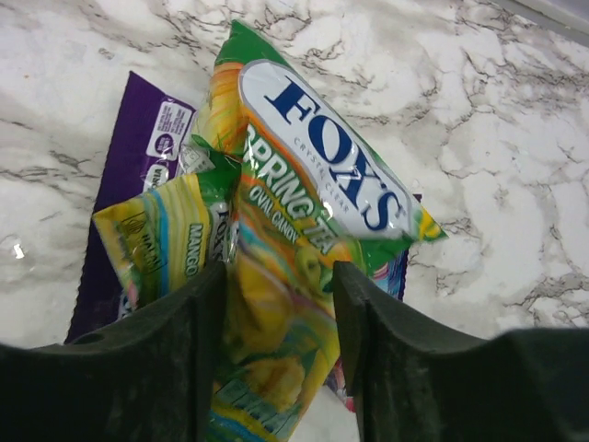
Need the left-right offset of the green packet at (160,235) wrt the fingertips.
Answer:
left 4.0 centimetres
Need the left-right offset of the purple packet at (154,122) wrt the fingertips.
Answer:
left 6.2 centimetres
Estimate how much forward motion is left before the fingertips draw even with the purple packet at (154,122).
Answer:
around 7.1 centimetres
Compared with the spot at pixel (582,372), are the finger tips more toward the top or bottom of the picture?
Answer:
top
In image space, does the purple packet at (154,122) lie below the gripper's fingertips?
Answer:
no
